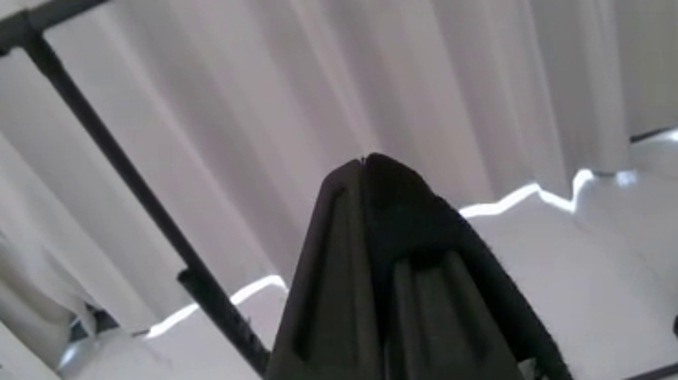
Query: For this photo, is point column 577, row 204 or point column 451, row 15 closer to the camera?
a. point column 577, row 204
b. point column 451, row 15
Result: b
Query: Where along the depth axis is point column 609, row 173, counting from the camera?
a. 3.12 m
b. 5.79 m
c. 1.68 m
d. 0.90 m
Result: c
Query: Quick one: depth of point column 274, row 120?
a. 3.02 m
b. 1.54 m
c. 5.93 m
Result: b
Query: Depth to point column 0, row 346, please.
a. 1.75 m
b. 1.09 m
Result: a
